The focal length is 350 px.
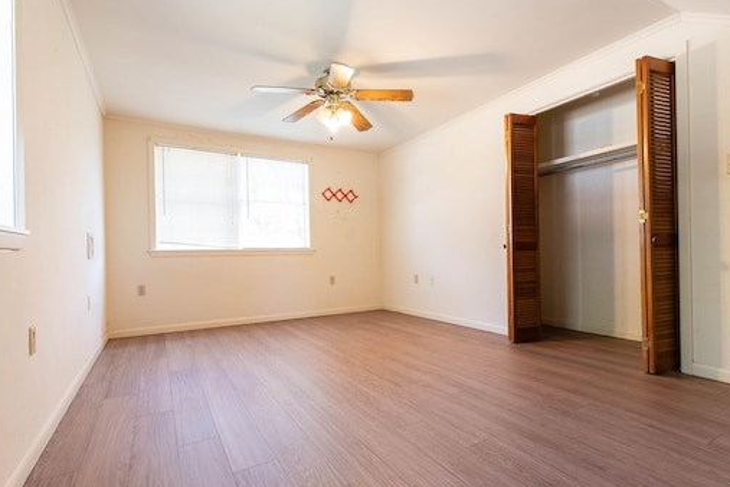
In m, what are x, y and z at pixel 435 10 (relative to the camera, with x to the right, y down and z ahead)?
(0.42, -1.38, 2.14)

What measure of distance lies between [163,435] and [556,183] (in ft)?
12.7

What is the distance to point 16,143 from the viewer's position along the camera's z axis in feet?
4.39

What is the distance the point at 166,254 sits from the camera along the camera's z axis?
151 inches

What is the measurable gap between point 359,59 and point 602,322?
3128mm

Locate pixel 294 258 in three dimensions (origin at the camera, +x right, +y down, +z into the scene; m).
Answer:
(-0.90, 0.21, 4.53)

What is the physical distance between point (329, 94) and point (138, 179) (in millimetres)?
2361

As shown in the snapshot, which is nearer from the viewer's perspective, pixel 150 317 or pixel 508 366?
pixel 508 366

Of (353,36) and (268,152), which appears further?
(268,152)

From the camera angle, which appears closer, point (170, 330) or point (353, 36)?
point (353, 36)

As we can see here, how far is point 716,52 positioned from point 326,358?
319 centimetres

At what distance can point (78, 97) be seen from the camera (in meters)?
2.46

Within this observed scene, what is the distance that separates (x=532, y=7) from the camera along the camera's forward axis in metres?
2.12

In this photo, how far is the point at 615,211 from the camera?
123 inches

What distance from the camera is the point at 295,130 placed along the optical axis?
13.4ft

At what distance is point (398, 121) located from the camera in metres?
3.91

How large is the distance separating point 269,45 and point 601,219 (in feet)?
10.4

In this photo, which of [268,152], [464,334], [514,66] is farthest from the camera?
[268,152]

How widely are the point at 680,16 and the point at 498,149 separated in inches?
58.6

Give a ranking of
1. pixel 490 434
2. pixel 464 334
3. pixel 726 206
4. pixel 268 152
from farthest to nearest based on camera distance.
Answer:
pixel 268 152
pixel 464 334
pixel 726 206
pixel 490 434

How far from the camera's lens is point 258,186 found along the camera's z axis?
4.42 m

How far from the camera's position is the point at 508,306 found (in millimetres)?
3057

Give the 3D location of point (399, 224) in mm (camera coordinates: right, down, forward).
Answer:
(477, -254, 4809)
